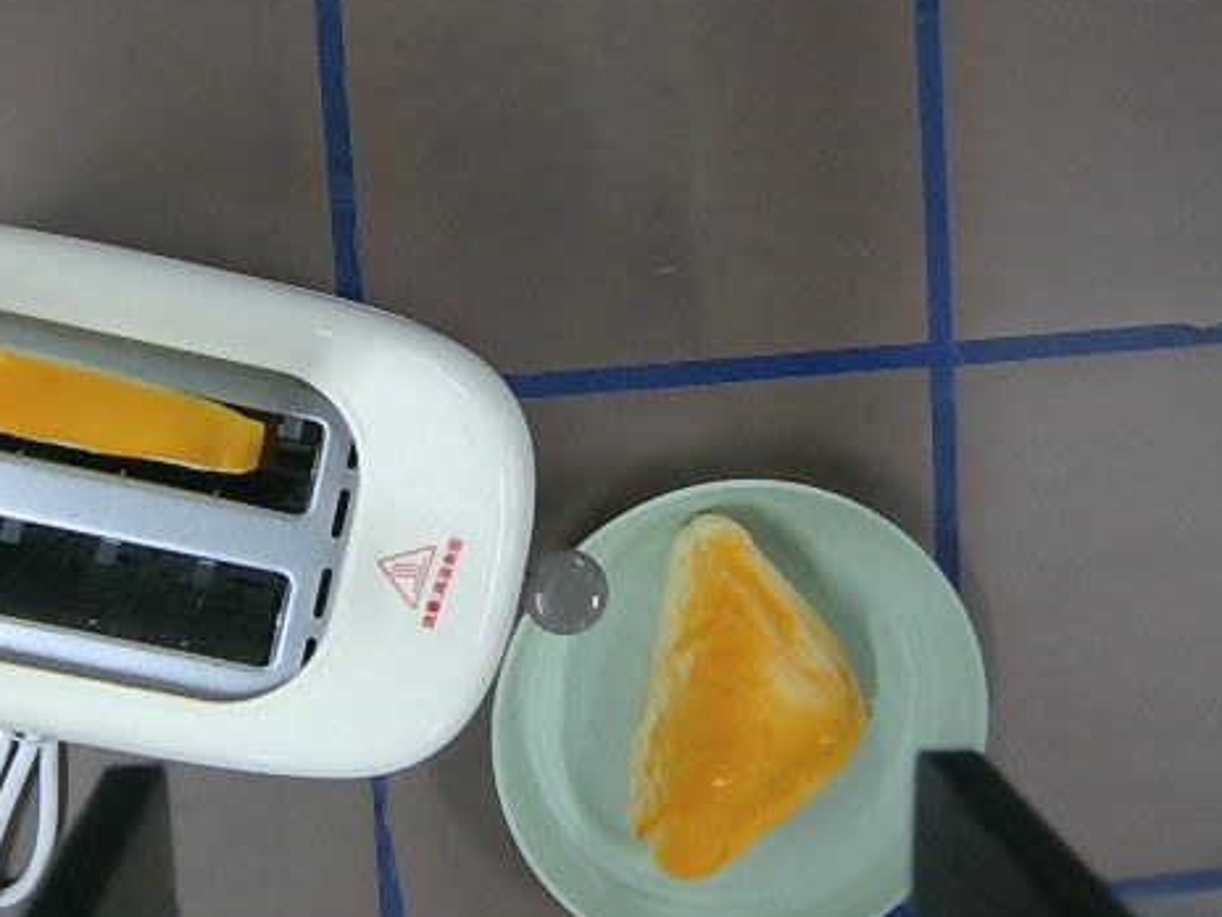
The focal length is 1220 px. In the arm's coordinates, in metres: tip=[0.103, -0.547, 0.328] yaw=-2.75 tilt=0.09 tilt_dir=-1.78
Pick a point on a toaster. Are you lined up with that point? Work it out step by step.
Toaster: pixel (298, 615)
Where the gripper would land: (459, 547)
Offset right in the image ~ -0.043 m
Offset up in the image ~ -0.018 m
Image right, in the arm's axes = (cos(yaw), sin(yaw)) = (cos(-2.75), sin(-2.75)) = (-0.924, -0.382)
Image up, in the arm's axes = (-sin(yaw), cos(yaw)) = (0.382, -0.924)
Move = offset right * image right + offset up * image up = -0.043 * (-0.924, -0.382) + (-0.018) * (0.382, -0.924) = (0.033, 0.033) m
Goal = tip + move = (0.103, -0.547) + (0.033, 0.033) = (0.136, -0.514) m
Distance to move = sqrt(0.033**2 + 0.033**2) = 0.047 m
Lined up (within 0.02 m)? 0.047 >= 0.02, so no
